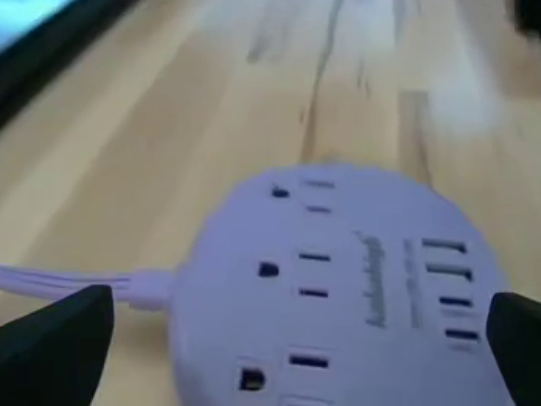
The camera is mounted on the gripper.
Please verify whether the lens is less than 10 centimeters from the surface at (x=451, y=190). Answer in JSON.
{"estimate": false}
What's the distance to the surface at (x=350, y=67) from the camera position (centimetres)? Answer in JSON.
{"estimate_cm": 30.7}
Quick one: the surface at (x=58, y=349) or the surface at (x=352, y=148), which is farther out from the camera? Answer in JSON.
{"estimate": "surface at (x=352, y=148)"}
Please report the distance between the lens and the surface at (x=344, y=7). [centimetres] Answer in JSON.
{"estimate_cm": 38.5}
